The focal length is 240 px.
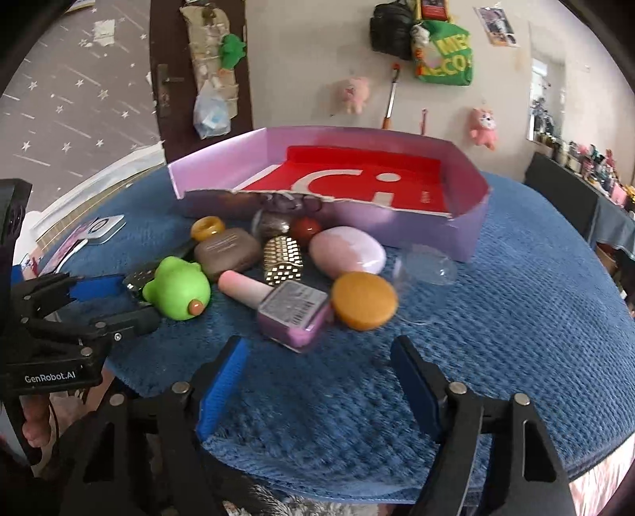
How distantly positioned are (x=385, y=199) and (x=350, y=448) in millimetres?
251

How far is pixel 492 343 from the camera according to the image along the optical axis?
0.392 ft

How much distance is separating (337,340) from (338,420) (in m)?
0.046

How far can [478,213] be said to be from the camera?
0.477ft

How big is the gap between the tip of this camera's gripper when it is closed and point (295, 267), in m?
0.053

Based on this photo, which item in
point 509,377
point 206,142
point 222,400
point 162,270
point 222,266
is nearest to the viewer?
point 222,400

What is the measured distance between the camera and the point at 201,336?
0.135 m

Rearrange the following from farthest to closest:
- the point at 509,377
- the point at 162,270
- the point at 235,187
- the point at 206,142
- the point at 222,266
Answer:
the point at 206,142, the point at 235,187, the point at 222,266, the point at 162,270, the point at 509,377

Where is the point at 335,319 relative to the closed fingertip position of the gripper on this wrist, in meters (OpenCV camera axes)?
(0.009, -0.010, 0.014)

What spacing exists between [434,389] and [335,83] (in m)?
1.524

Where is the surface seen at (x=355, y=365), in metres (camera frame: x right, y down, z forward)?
(0.020, 0.047, 0.120)

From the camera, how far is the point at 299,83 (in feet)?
3.686

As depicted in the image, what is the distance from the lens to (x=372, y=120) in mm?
1176

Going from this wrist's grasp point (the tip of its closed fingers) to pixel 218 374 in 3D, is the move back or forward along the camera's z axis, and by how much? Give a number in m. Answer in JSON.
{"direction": "back", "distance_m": 0.051}

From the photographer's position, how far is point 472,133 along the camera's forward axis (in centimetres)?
97.0

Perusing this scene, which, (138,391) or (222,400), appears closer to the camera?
(222,400)

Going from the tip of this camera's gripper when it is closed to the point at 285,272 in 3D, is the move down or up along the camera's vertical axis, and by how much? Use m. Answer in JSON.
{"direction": "up", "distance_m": 0.039}

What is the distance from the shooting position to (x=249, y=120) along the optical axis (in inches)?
51.48

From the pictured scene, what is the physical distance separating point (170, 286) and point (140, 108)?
91.0cm

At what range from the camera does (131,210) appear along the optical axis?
1.037ft

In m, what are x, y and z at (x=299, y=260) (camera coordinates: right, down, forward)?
(-0.012, -0.010, 0.160)

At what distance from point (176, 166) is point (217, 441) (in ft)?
0.908

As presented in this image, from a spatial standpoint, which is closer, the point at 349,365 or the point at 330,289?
the point at 349,365

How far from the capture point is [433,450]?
0.081m

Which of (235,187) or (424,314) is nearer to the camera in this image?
(424,314)

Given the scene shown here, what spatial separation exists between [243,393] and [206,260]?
0.335ft

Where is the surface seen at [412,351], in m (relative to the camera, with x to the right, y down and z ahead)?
(0.038, 0.031, 0.090)
